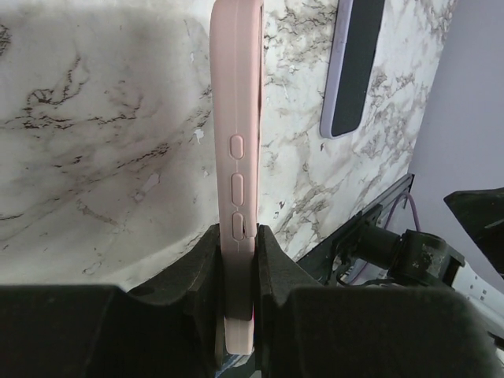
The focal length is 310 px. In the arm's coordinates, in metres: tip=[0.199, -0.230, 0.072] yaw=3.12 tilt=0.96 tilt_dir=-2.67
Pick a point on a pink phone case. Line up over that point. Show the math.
Pink phone case: pixel (237, 19)
Spot straight below the gripper: (163, 195)
Gap right in the image ≈ -0.030 m (as if seen from straight overhead; perspective puts the point's pixel right of the landing spot)
Gap up in the image ≈ 0.087 m
Image right, in the arm's axes = (cos(yaw), sin(yaw)) = (cos(3.12), sin(3.12)) = (-1.000, 0.022)
Image up, in the arm's axes = (-sin(yaw), cos(yaw)) = (-0.022, -1.000)
Move = gap right * image right + gap up * image up = -0.030 * (-1.000, 0.022) + 0.087 * (-0.022, -1.000) = (0.028, -0.088) m
Target = tip + move = (0.199, -0.230) + (0.028, -0.088) = (0.227, -0.318) m
Distance to move = sqrt(0.028^2 + (-0.088)^2) = 0.092 m
Lined up before moving (within 0.02 m)? 0.092 >= 0.02, so no
